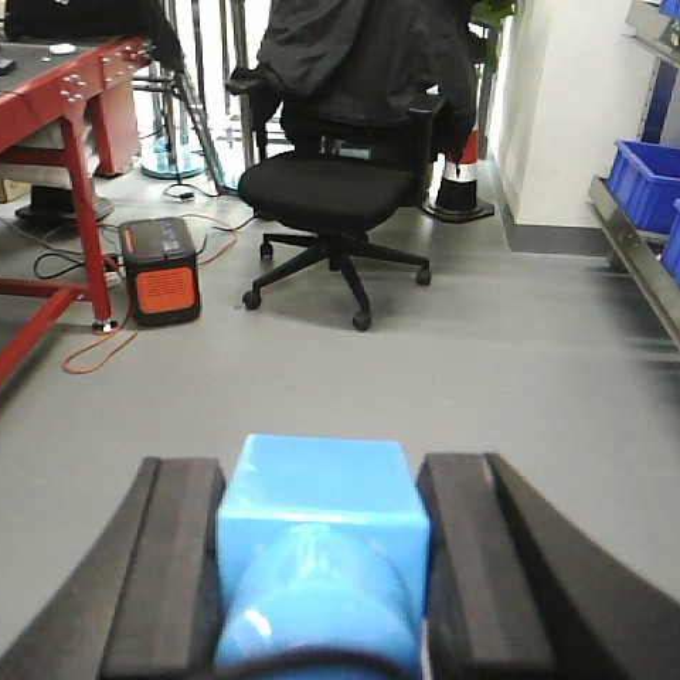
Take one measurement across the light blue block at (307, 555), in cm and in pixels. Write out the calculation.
Real span ≈ 2.9 cm
Endpoints: (218, 551), (428, 561)
Span in the image = √((428 - 218)² + (561 - 551)²) = 210 px
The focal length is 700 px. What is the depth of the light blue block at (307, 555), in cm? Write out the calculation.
Depth = focal length × real span / span in the image = 700 × 2.9 / 210 = 9.7 cm
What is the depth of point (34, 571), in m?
1.432
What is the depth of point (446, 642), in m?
0.083
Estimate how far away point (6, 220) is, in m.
2.896
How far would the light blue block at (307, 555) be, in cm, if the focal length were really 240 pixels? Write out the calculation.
Depth = focal length × real span / span in the image = 240 × 2.9 / 210 = 3.3 cm
